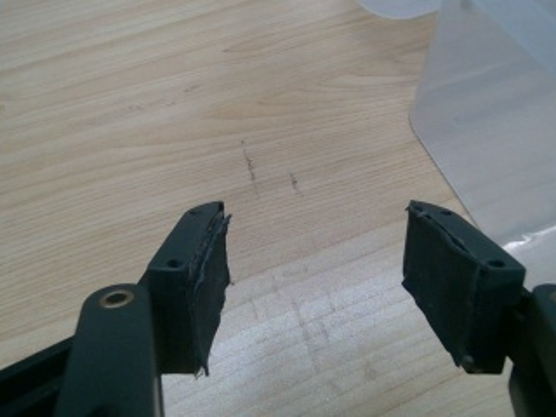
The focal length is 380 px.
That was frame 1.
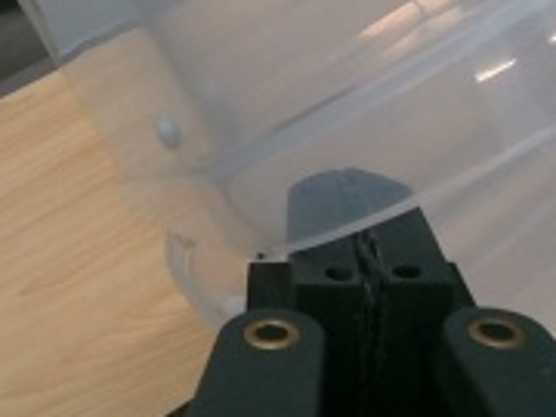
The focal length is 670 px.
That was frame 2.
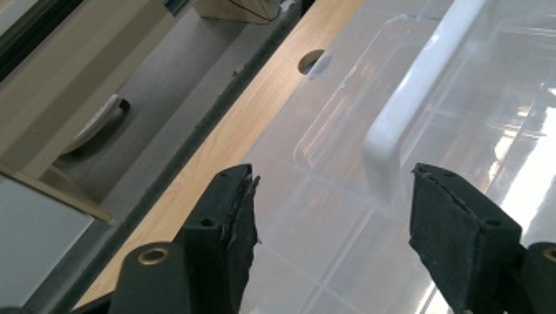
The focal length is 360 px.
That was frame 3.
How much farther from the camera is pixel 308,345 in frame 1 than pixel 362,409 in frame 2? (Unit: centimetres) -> 8.6 cm.
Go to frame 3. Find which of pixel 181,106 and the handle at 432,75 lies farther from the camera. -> Pixel 181,106.
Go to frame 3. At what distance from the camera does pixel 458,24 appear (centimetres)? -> 15.7 cm.
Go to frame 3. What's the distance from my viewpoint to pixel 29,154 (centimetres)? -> 125.3 cm.
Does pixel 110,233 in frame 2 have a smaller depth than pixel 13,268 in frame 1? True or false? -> False.
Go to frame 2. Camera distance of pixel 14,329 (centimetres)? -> 34.4 cm.
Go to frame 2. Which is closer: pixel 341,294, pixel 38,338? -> Pixel 341,294.
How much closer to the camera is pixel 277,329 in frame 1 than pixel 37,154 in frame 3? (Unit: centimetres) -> 109.8 cm.
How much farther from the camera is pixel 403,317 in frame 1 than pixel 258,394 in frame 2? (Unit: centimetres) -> 10.8 cm.
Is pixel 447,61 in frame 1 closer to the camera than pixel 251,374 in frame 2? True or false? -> False.
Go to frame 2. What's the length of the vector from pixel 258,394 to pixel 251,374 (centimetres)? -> 0.3 cm.
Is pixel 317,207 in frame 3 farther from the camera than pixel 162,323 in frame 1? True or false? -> True.
